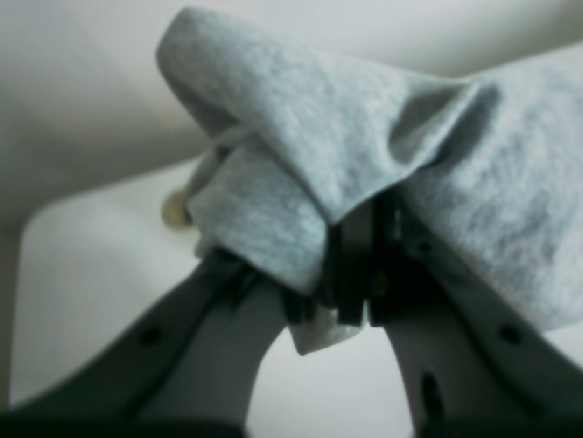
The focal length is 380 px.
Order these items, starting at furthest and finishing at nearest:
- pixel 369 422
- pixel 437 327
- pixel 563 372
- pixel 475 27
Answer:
pixel 475 27 > pixel 369 422 > pixel 437 327 > pixel 563 372

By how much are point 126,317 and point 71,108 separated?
277 millimetres

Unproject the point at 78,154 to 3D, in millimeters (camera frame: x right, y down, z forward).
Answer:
(-307, -94, 589)

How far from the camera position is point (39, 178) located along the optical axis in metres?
0.613

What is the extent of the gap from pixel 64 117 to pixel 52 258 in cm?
18.6

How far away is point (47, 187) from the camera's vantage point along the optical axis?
631mm

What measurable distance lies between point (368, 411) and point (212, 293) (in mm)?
357

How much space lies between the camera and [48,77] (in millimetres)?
480

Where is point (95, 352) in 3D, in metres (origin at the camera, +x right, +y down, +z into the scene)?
(-0.221, 0.152, 0.466)

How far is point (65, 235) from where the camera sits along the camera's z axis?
0.551 metres

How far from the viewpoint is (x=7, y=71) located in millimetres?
466

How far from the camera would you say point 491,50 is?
54.7cm

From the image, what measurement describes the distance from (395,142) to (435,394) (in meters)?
0.060

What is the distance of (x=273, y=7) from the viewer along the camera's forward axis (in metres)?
0.449

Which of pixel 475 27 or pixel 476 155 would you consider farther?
pixel 475 27

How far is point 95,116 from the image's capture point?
0.539 m

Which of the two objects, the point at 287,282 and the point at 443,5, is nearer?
the point at 287,282

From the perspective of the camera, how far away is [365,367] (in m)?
0.393

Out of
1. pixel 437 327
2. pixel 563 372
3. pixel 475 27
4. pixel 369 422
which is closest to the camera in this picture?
pixel 563 372

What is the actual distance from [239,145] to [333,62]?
31mm

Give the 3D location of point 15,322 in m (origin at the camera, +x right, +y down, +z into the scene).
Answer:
(-0.335, 0.127, 0.508)

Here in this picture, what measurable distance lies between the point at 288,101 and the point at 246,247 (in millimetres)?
35

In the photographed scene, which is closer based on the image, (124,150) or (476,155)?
(476,155)
